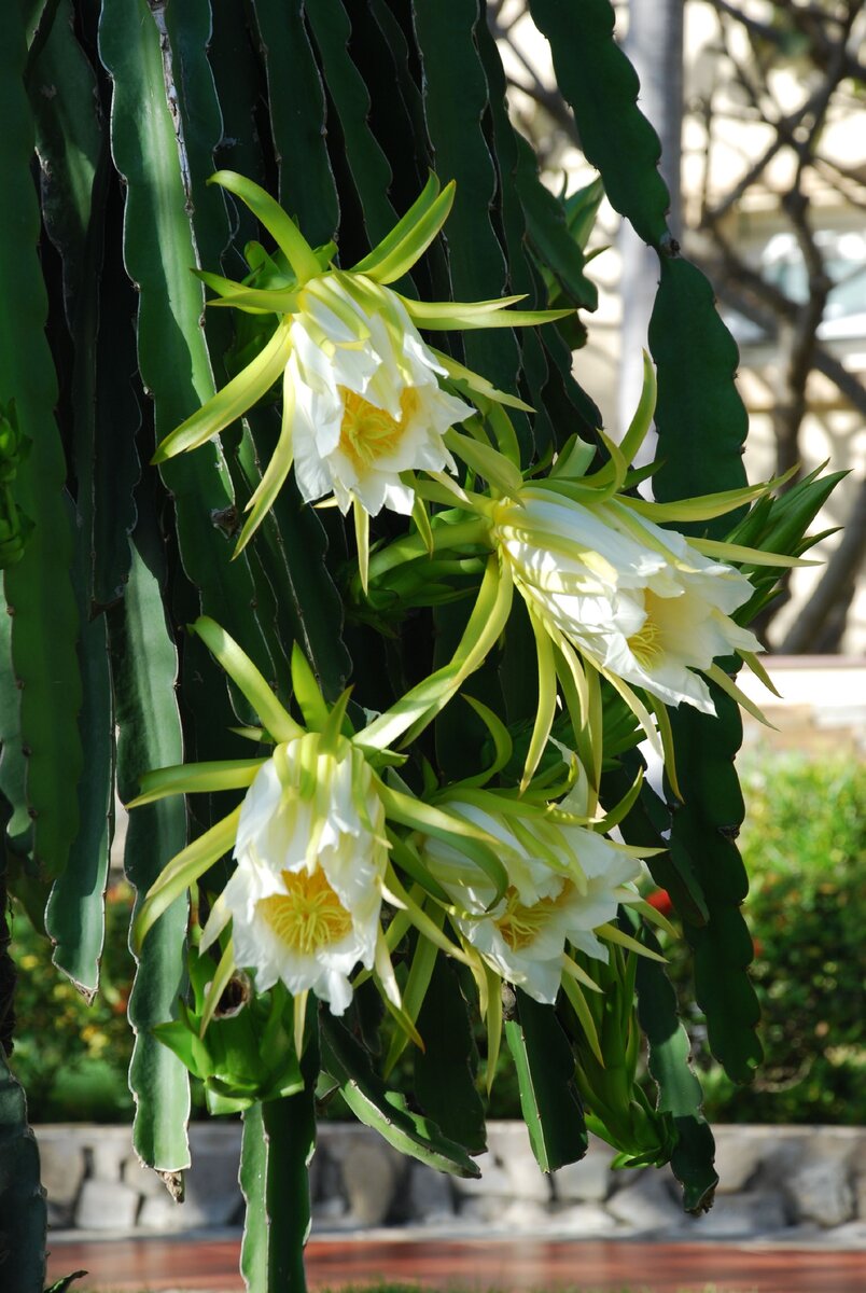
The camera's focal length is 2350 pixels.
1. Looking at this picture, how long is the cactus flower cluster in m? Just the number.
0.61
2. dist the large white bloom seen at column 308, row 869 to the cactus flower cluster seen at column 369, row 774 in m? Just the number.
0.08
3. Depth of the large white bloom seen at column 308, row 869 from the viewer in m? Just the number.
1.53
